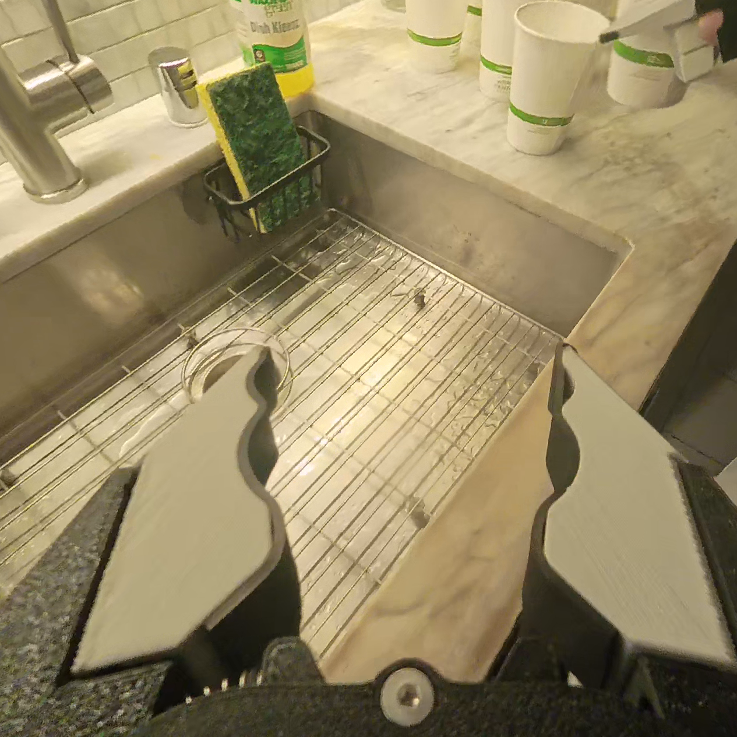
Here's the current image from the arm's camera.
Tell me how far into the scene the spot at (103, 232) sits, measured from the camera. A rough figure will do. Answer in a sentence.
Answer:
The spot at (103, 232) lies at roughly 50cm from the camera.
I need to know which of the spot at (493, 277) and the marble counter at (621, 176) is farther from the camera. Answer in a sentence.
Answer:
In terms of distance to the camera, between the spot at (493, 277) and the marble counter at (621, 176) the larger belongs to the spot at (493, 277).
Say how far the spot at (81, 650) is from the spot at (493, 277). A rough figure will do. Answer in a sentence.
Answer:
A straight line from the spot at (81, 650) to the spot at (493, 277) would be 58cm long.
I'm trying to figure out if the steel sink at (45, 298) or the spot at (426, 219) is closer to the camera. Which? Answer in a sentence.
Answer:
Comparing how far the steel sink at (45, 298) and the spot at (426, 219) are from the camera, the nearer is the steel sink at (45, 298).
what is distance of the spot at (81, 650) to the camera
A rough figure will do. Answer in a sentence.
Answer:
The depth of the spot at (81, 650) is 6cm.
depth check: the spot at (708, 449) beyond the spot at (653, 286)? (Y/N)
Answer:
Y
